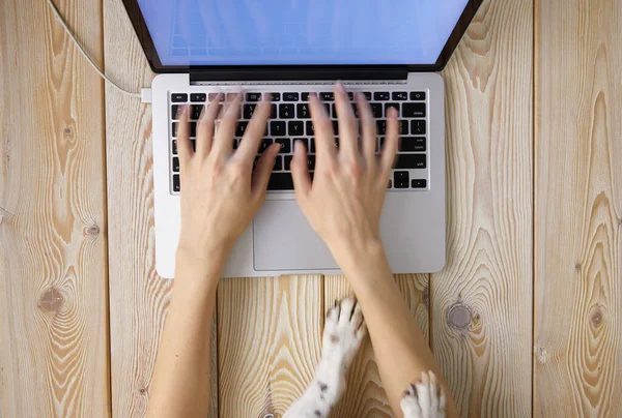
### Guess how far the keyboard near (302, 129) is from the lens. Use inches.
32

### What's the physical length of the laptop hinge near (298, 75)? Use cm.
23

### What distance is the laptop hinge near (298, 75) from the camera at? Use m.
0.80

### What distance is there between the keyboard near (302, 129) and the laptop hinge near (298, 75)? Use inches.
2

